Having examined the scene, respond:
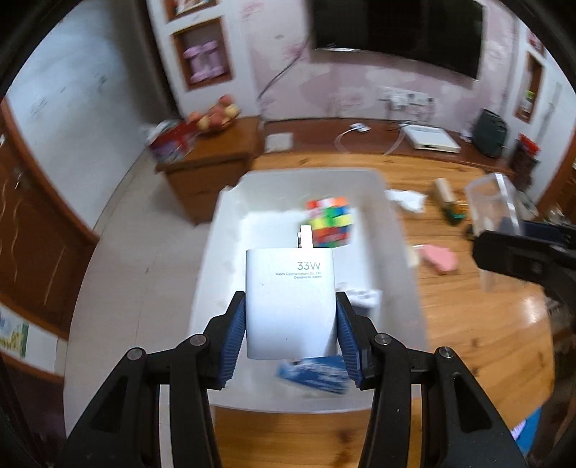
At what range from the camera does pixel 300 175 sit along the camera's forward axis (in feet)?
1.069

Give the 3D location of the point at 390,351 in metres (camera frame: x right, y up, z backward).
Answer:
(0.037, -0.040, -0.067)

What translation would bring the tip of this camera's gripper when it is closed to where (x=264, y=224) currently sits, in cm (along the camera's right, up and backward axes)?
(-4.1, 6.2, -24.5)

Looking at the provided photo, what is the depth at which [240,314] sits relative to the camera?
99 millimetres

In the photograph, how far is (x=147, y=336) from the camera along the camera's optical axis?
0.891 m

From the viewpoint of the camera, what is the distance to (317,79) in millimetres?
979

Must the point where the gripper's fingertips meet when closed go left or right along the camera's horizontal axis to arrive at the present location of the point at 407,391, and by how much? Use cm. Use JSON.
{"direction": "right", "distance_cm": 3.6}

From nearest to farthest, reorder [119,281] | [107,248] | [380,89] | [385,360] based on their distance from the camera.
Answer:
[385,360] → [380,89] → [119,281] → [107,248]

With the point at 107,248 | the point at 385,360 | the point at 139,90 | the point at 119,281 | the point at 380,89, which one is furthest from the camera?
the point at 139,90

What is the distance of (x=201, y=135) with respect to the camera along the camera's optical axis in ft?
3.219

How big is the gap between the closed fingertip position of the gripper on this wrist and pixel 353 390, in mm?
169

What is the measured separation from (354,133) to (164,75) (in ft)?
7.374

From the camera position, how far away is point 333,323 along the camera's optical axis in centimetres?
10.2

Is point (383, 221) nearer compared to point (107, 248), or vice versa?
point (383, 221)

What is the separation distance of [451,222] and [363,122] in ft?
3.424

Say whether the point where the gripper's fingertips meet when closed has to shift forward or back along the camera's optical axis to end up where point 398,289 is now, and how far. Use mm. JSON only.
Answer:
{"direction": "forward", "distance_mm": 113}

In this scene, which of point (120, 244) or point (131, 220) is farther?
point (131, 220)

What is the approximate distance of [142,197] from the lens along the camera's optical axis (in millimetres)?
1524

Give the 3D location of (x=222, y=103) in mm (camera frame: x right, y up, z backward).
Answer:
(-335, 698, -933)

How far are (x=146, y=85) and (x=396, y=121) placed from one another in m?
2.487

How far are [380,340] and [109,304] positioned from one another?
1.515 m

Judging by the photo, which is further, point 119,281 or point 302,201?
point 119,281

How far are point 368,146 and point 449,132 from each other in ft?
2.555

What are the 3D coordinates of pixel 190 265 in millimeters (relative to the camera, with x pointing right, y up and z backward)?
(-532, -135, -1115)

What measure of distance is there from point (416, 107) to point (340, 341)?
59.25 inches

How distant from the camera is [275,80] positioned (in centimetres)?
99.0

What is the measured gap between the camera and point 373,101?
1057 mm
